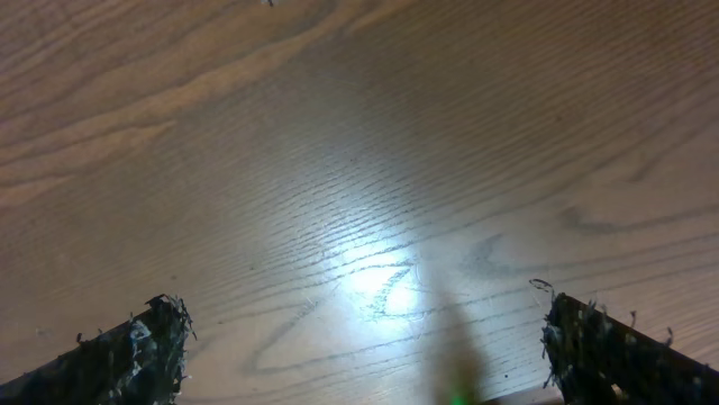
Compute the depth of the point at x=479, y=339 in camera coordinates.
about 32.3 centimeters
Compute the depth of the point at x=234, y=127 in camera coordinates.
about 26.7 centimeters
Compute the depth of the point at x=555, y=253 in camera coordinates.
about 28.9 centimeters
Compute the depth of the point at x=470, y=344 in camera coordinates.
about 32.5 centimeters
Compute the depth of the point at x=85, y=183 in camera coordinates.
about 28.9 centimeters
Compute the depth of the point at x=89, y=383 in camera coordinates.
about 6.5 centimeters
